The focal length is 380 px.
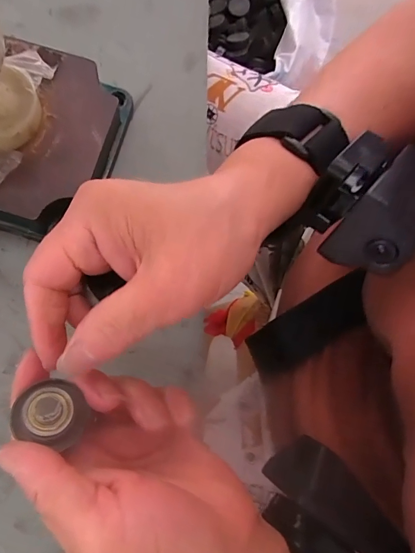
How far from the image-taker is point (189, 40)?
284 millimetres

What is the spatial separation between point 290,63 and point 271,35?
0.116m

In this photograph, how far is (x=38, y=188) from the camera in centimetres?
21.2

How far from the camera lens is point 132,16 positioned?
284mm

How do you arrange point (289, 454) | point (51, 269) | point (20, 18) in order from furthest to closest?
point (20, 18), point (289, 454), point (51, 269)

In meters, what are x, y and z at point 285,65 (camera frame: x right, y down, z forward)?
(0.092, -0.283, 0.566)

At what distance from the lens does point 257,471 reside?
307mm

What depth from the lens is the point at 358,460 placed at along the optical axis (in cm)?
23.5

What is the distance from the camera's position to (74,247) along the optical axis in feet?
0.463

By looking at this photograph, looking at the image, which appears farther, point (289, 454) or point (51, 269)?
point (289, 454)

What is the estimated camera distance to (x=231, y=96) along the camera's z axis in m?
0.334

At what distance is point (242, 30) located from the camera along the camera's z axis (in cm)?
64.5

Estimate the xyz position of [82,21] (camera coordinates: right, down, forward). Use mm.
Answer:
(-96, -187, 278)

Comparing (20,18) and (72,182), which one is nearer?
(72,182)

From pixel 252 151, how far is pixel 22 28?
224 mm

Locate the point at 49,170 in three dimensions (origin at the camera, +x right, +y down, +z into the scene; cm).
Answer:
(-9.6, -6.2, 21.4)

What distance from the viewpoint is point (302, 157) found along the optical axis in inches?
7.07

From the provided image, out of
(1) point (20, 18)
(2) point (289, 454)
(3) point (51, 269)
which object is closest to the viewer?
(3) point (51, 269)

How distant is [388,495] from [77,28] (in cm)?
36.2

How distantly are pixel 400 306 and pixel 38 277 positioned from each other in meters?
0.158

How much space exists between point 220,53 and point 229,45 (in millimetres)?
18
